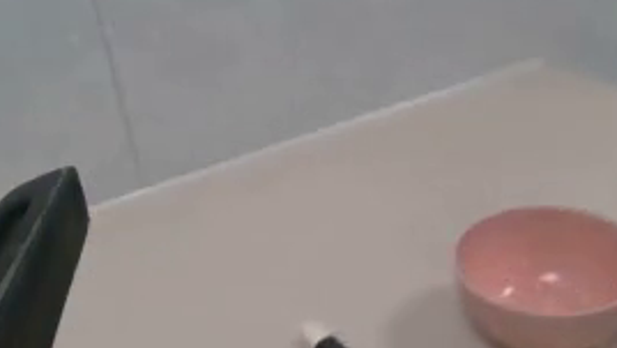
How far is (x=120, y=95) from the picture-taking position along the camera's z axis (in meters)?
0.873

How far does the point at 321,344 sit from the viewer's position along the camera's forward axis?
628 millimetres

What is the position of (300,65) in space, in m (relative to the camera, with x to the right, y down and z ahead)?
(-0.009, -0.137, 0.976)

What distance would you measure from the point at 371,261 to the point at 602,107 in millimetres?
465

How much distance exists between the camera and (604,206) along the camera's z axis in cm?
81.0

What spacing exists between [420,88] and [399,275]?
42.9 centimetres

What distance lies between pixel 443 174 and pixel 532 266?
25.3cm

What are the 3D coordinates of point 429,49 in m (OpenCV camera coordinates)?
(0.170, -0.173, 1.070)

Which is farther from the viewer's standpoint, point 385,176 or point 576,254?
point 385,176

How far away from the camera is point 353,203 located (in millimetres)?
866

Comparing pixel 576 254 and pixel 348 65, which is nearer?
pixel 576 254

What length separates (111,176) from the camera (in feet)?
2.980

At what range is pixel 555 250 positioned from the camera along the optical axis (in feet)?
2.179

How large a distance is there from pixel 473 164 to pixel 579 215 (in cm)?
28.0

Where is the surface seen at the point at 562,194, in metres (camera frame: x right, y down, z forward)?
(0.285, 0.024, 0.839)

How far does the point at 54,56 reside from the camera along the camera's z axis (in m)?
0.816

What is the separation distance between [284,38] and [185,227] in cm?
26.9

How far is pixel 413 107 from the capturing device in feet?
3.547

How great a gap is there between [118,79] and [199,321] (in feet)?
1.031

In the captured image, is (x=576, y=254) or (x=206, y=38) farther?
(x=206, y=38)

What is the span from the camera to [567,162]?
0.908 meters
